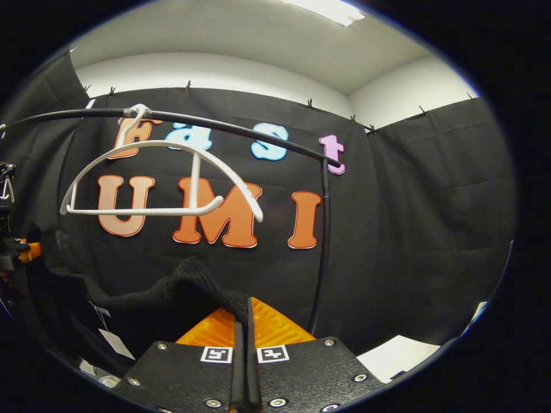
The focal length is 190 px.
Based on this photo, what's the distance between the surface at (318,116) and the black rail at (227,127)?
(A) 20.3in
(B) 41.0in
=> (B) 41.0in
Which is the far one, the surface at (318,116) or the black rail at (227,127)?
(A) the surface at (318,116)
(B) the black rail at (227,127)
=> (A) the surface at (318,116)
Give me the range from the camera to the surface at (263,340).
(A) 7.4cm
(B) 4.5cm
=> (A) 7.4cm
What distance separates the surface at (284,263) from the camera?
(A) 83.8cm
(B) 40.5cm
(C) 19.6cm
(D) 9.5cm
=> (A) 83.8cm
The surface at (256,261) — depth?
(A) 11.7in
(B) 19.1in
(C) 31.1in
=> (C) 31.1in
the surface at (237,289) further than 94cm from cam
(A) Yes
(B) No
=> (B) No
